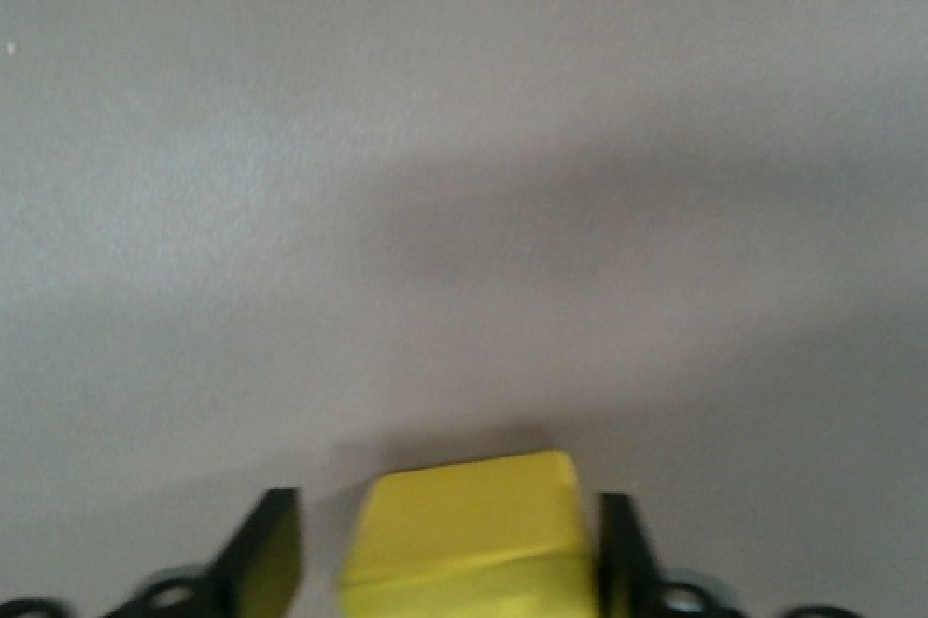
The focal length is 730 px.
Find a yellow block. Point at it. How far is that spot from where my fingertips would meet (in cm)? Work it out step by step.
Where the fingertips would meet: pixel (451, 527), depth ≈ 16.4 cm
Yellow block: pixel (467, 579), depth ≈ 13.2 cm
Ahead = object depth - fingertip depth = 13.2 - 16.4 = -3.2 cm
Right of the fingertips ≈ 0.5 cm
Down from the fingertips ≈ -0.2 cm
Distance = √(ahead² + right² + down²) = √((-3.2)² + 0.5² + (-0.2)²) = 3.2 cm
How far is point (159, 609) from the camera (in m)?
0.109
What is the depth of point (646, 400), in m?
0.177
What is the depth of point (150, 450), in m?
0.181
